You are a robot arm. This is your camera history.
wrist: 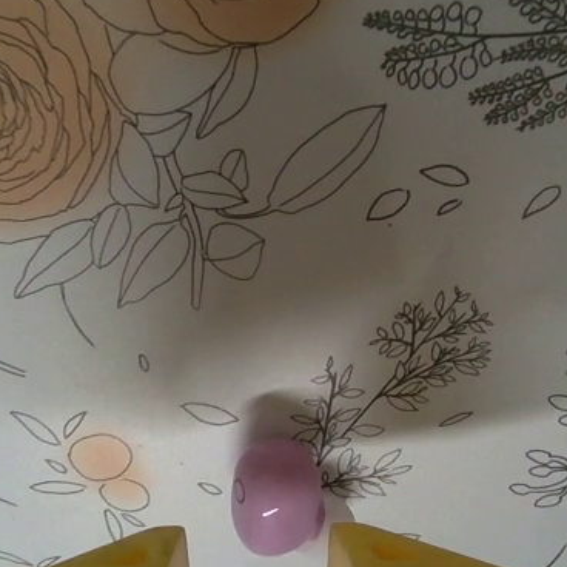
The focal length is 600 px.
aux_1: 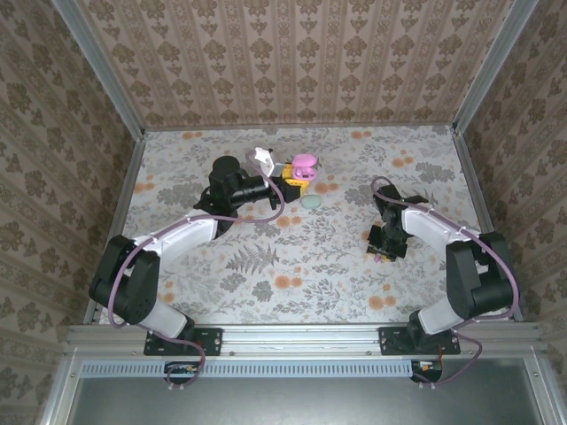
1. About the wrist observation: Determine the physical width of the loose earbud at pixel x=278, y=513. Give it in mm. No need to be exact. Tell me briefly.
The loose earbud at pixel x=278, y=513: about 15 mm.
